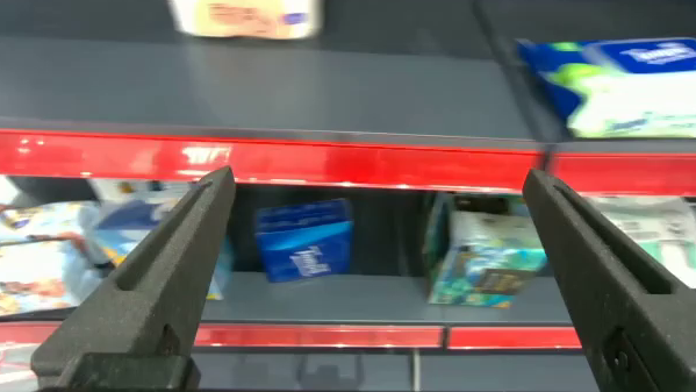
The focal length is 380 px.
The surface at (135, 222) sits 54 cm from the camera.
Of the surface at (52, 261) and the surface at (382, 6), the more distant from the viewpoint is the surface at (52, 261).
The scene depth at the surface at (295, 230) is 60 cm.
The surface at (476, 246) sits 53 cm from the camera.
The Euclidean distance from the surface at (476, 246) to the surface at (382, 6) measures 35 cm.
Between the surface at (568, 162) and the surface at (436, 290), the one closer to the camera is the surface at (568, 162).
